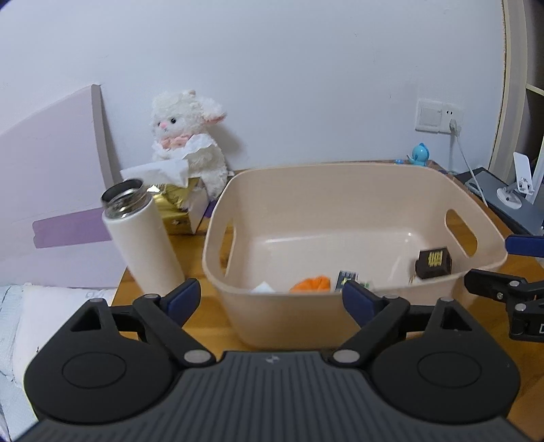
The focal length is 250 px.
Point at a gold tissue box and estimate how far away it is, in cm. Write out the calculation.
Pixel: (184, 220)
Edges: (178, 187), (187, 234)
Apparent size = √((187 - 178)² + (234 - 187)²) = 48 px
Actual size ≈ 8.1 cm
Distance = focal length · actual size / apparent size = 250 · 8.1 / 48 = 42.2 cm
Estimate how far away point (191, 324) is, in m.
0.282
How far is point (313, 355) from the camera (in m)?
0.061
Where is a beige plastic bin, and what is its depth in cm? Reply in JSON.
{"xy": [301, 223], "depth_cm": 37.9}
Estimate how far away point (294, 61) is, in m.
0.480
